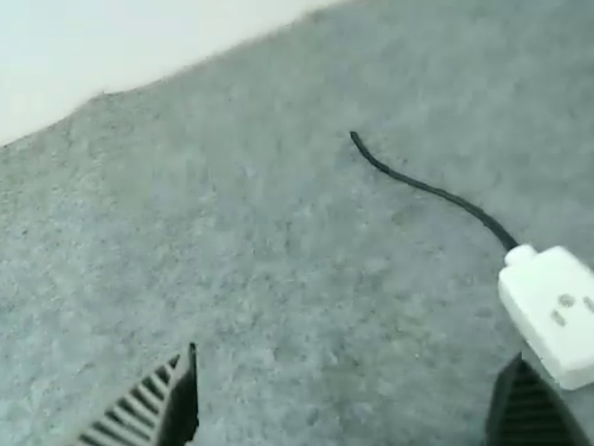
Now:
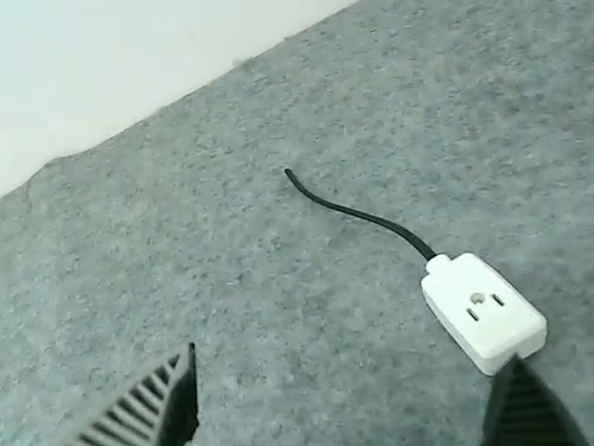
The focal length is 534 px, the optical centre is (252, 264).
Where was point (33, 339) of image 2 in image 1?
[60, 281]
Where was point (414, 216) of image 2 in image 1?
[494, 199]
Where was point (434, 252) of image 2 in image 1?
[516, 241]
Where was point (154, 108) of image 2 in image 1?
[211, 52]
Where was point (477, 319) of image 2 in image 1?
[563, 324]
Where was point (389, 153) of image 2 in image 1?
[470, 126]
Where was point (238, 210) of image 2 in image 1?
[293, 170]
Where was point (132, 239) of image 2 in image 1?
[174, 188]
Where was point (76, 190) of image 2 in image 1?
[120, 130]
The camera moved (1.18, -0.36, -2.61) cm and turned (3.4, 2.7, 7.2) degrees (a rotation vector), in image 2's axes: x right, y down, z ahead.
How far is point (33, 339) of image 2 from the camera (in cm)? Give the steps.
Match in image 1: (60, 281)
Lens distortion: small
Without the rotation = (60, 281) rotated by (-3.4, -2.7, -7.2) degrees = (36, 339)
Disparity in x = 36 - 33 = 3 px, too small to triangulate
Estimated depth ≈ 34.4 cm
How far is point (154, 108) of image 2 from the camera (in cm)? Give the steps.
Match in image 1: (211, 52)
Lens distortion: small
Without the rotation = (211, 52) rotated by (-3.4, -2.7, -7.2) degrees = (163, 95)
Disparity in y = 95 - 108 = -13 px
Pixels from centre = 95 - 264 = -169 px
Depth = (focal length × move down - pixels from centre × move ahead) / disparity = (534 × (-0.36) - (-169) × (-2.61)) / (-13) = (-192.24 - 441.09) / (-13) = -633.33 / (-13) = 48.7 cm
